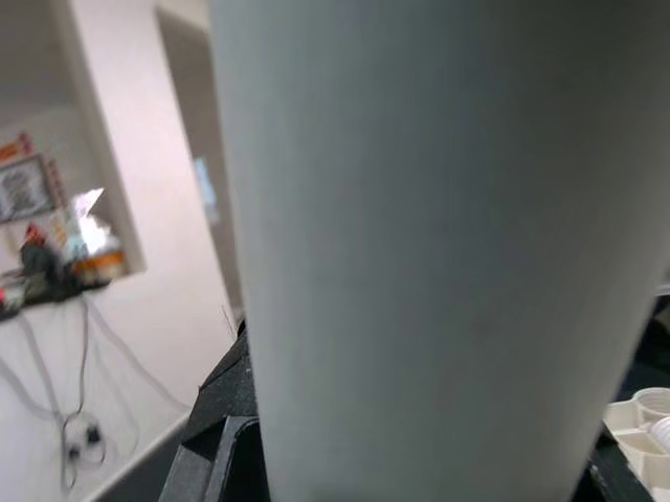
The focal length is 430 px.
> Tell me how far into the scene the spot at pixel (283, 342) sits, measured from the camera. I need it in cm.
around 5.5 centimetres
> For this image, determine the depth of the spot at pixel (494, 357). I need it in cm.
around 4.9 centimetres
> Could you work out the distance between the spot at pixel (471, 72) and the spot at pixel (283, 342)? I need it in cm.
around 3.9 centimetres
